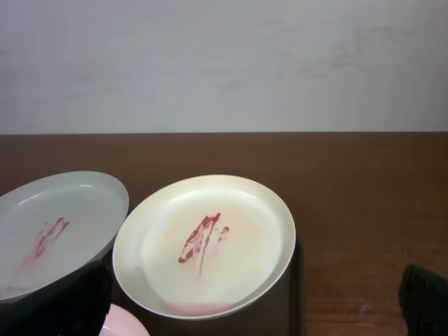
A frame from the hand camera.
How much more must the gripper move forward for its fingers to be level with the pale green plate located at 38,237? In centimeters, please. approx. 21.0 centimeters
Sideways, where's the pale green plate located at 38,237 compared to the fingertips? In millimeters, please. 252 millimeters left
